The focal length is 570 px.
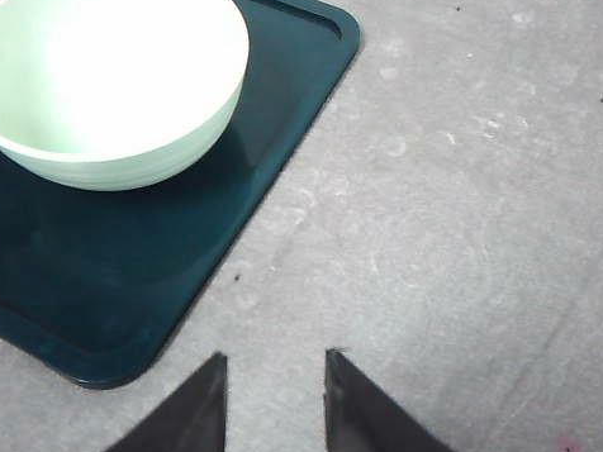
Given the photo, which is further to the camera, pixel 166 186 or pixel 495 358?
pixel 166 186

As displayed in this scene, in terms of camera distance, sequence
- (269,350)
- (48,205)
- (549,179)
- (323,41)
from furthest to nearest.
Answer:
(323,41) → (549,179) → (48,205) → (269,350)

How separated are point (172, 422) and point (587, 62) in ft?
1.170

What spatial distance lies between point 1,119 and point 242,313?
0.142 m

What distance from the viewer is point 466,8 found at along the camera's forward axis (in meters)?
0.383

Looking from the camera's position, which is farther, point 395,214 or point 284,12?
point 284,12

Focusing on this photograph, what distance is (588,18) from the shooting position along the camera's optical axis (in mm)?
382

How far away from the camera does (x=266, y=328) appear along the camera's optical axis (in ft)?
0.857

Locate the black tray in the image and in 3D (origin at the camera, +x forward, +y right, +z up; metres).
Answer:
(113, 286), at (0.263, -0.088, -0.028)

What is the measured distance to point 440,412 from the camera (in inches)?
9.67

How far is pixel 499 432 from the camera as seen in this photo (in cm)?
24.3

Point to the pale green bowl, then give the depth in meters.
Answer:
[100, 57], 0.309 meters

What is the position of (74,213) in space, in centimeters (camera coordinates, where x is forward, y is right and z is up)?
(28.4, -11.5, 0.6)

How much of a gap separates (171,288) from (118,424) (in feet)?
0.206

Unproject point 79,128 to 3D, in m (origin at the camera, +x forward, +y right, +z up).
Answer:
(0.301, -0.118, 0.052)

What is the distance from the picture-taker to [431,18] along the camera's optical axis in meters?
0.376

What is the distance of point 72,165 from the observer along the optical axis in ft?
0.750

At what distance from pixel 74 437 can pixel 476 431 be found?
167 millimetres

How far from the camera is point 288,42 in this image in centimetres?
35.4
